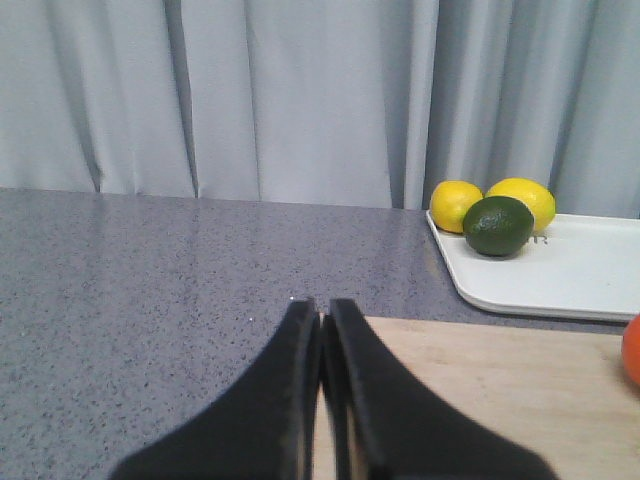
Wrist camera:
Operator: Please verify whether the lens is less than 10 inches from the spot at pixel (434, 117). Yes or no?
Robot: No.
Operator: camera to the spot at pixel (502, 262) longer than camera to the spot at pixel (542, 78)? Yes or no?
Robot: No.
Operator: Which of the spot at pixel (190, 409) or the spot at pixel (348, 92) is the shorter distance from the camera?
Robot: The spot at pixel (190, 409).
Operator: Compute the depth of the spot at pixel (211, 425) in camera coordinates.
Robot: 2.6 inches.
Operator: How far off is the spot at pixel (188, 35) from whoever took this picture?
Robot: 24.1 inches.
